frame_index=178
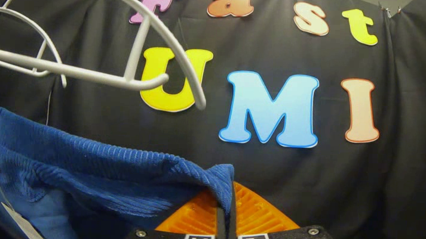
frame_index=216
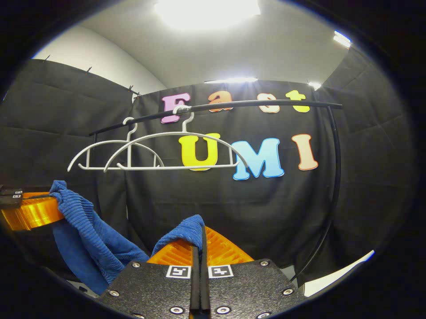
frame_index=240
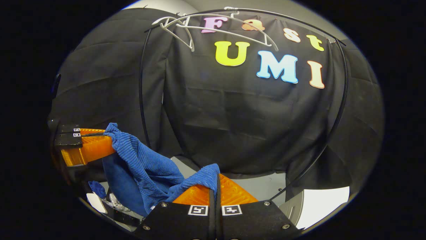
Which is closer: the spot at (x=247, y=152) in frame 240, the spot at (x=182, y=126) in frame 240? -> The spot at (x=247, y=152) in frame 240 sits closer.
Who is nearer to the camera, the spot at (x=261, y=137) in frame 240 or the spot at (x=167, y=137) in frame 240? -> Closer: the spot at (x=261, y=137) in frame 240
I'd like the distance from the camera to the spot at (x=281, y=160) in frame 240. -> The depth is 90.5 cm.
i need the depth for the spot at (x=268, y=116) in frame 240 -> 82.2 cm or so.
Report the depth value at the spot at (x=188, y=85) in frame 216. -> It's 113.6 cm away.
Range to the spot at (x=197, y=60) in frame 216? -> Looks like 190.7 cm.
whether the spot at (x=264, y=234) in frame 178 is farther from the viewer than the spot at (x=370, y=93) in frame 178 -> No.
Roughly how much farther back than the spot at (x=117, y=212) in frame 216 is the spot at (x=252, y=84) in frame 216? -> Around 23.0 cm, I think.
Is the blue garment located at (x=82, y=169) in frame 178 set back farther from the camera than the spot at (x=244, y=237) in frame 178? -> Yes.
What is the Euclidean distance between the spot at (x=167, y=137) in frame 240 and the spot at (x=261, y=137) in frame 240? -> I get 93.8 cm.
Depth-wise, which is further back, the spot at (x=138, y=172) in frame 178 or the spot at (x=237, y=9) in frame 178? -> The farther one is the spot at (x=237, y=9) in frame 178.
